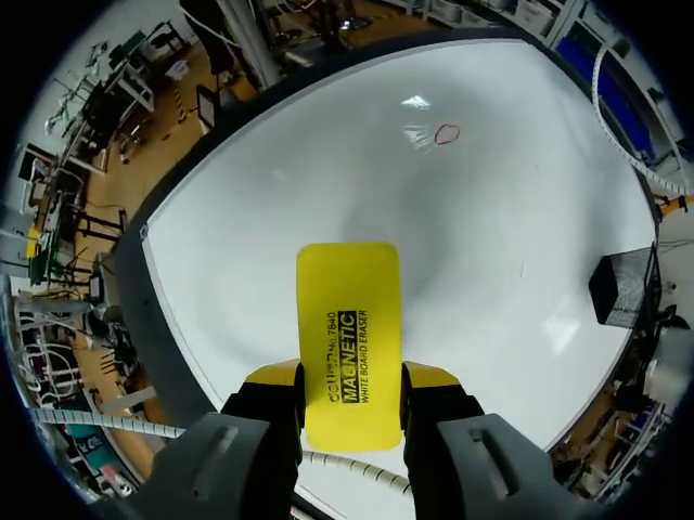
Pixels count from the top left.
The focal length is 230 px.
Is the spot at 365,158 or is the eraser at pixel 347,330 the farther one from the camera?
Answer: I think the spot at 365,158.
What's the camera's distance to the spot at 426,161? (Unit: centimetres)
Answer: It's about 19.5 centimetres away.
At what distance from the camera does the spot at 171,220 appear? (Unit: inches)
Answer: Looks like 8.4 inches.
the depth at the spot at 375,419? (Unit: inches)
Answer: Maybe 3.3 inches.
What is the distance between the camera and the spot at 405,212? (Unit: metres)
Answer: About 0.192 metres from the camera.
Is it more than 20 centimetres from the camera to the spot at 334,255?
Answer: no
